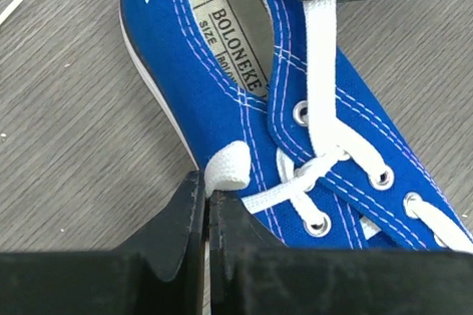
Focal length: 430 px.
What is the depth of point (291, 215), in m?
0.156
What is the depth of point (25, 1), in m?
0.215
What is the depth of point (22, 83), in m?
0.208
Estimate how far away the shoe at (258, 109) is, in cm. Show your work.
Physical size ≈ 6.8 cm
Opposite edges: (190, 151), (345, 58)
Size in pixels = √((345 - 190)² + (151 - 58)²) = 181 px
Distance from the camera = focal length · physical size / size in pixels = 430 · 6.8 / 181 = 16.2 cm
